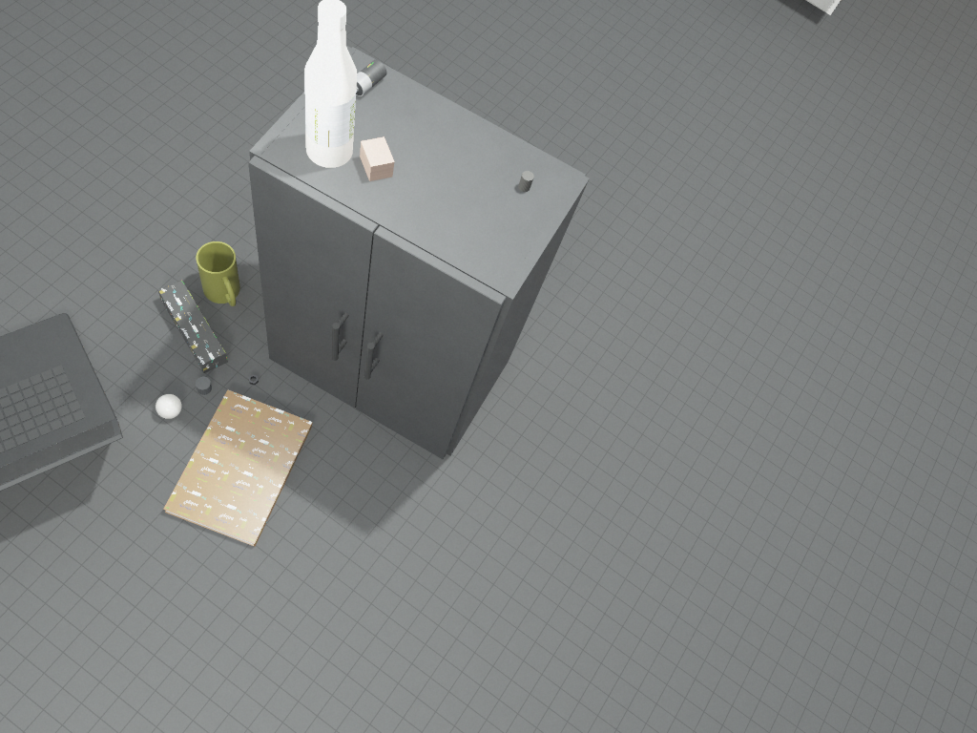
> Distance from camera: which is greater, the box near (193, 326) or the cap near (526, 181)?
the box
> Please verify whether the lens is less than 1 meter from the book near (239, 468). Reply YES or NO.
NO
> From the camera's point of view, which is nearer: the mug near (222, 282) or the spot at (315, 90)?
the spot at (315, 90)
> distance from camera to the spot at (321, 356)? No need to be exact.
1.5 meters
> what is distance of the spot at (581, 654) to the camera
No need to be exact.
1.5 meters
> What is the distance between the camera and the spot at (536, 325)? No need to be exact.
1.7 meters
> How much distance separates the camera from the spot at (318, 638)? No need to be exact.
1.4 meters
> Between the cap near (526, 181) and the book near (239, 468), how far is it? No need to be exact.
0.7 meters
